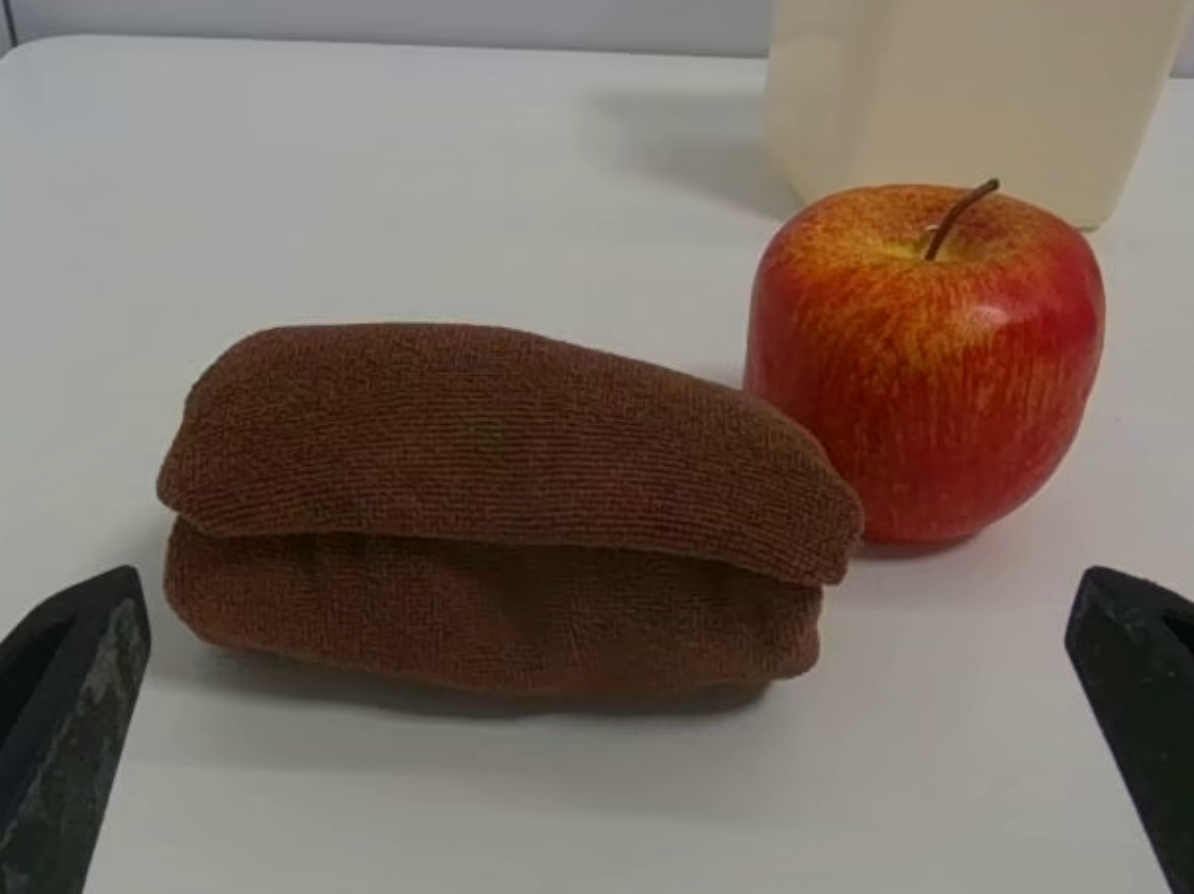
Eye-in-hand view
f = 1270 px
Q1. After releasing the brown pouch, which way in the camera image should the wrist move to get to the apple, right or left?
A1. Right

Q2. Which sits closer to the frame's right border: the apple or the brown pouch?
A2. The apple

